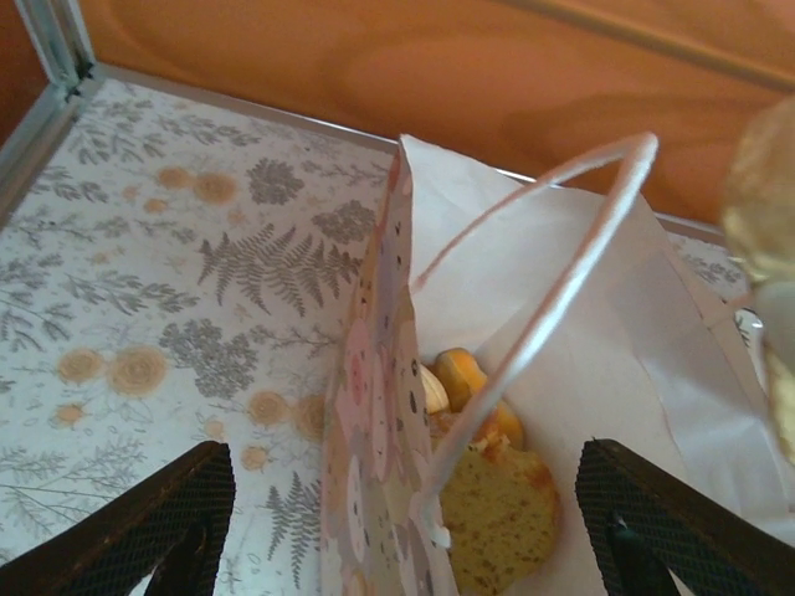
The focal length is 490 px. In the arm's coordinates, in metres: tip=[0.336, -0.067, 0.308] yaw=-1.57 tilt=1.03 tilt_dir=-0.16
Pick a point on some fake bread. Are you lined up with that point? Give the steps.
Fake bread: pixel (501, 502)
Spot straight below the gripper: (295, 552)
Error right in the image ≈ 0.104 m
Error up in the image ≈ 0.021 m
Image right, in the arm's axes = (cos(yaw), sin(yaw)) = (cos(-1.57), sin(-1.57)) = (0.001, -1.000)
Image up, in the arm's axes = (-sin(yaw), cos(yaw)) = (1.000, 0.001)
Move = error right × image right + error up × image up = 0.104 × (0.001, -1.000) + 0.021 × (1.000, 0.001) = (0.021, -0.104) m
New position = tip + move = (0.336, -0.067) + (0.021, -0.104) = (0.357, -0.171) m
Length of the move = √(0.021² + (-0.104)²) = 0.106 m
Lined up (within 0.02 m)? 0.106 ≥ 0.02, so no
